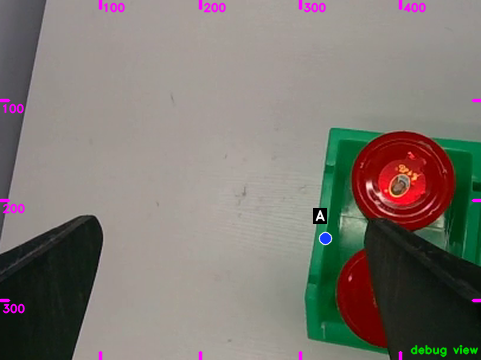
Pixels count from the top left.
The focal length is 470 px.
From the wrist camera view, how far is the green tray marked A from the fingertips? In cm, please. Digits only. 22.9
